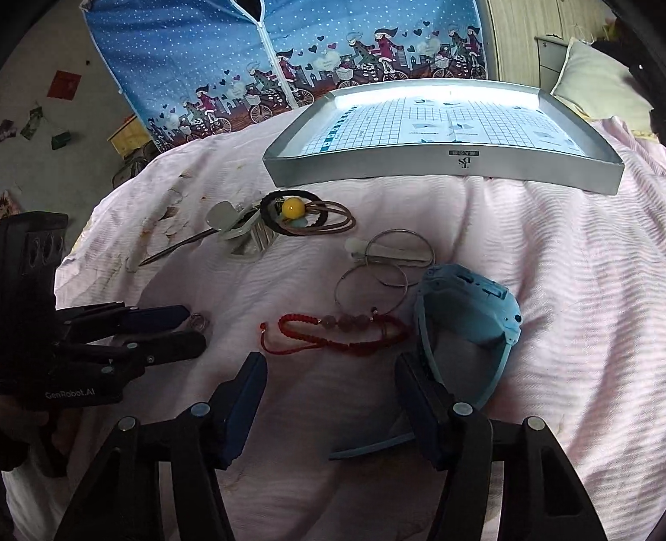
Question: Does the spot at (139, 340) or the spot at (378, 469) sit farther from the camera?
Options: the spot at (378, 469) | the spot at (139, 340)
Answer: the spot at (139, 340)

Question: Is the spot at (191, 225) more distant from the camera than 0.6 m?
Options: No | Yes
Answer: No

Question: Between the spot at (406, 324) and the spot at (378, 469), how far is it?
Options: 0.07 m | 0.04 m | 0.02 m
Answer: 0.07 m

Question: Between the spot at (531, 286) and the spot at (191, 225), how far is it?
Options: 0.32 m | 0.65 m
Answer: 0.32 m

